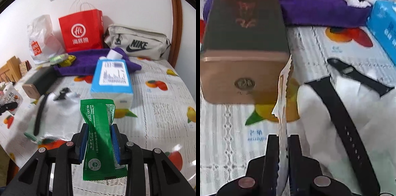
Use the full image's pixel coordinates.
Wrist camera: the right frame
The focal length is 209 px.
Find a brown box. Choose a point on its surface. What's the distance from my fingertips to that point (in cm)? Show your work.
Where the fingertips would meet: at (281, 142), depth ≈ 13.1 cm
Brown box: at (244, 48), depth ≈ 16.6 cm
Ahead = object depth - fingertip depth = 16.6 - 13.1 = 3.5 cm
Right of the fingertips ≈ -3.0 cm
Down from the fingertips ≈ -6.7 cm
Straight-line distance = √(ahead² + right² + down²) = √(3.5² + (-3.0)² + (-6.7)²) = 8.1 cm
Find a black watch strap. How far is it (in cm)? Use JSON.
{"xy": [339, 120], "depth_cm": 18.9}
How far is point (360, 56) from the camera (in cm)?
28.5
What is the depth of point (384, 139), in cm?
19.9
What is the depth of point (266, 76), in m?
0.18
